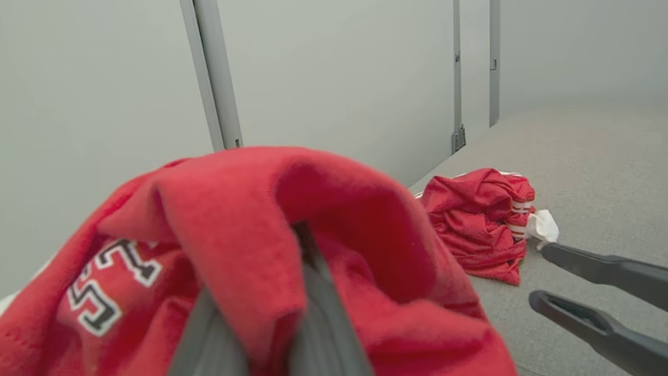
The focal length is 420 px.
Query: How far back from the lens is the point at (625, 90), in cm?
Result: Roughly 115.3 cm.
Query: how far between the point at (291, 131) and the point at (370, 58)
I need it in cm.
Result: Roughly 31.3 cm.
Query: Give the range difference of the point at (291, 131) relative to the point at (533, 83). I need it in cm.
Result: Roughly -41.1 cm.
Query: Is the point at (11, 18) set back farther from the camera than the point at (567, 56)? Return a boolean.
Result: False
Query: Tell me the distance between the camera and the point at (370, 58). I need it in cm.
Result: Roughly 101.5 cm.
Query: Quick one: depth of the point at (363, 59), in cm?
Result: Roughly 99.2 cm.
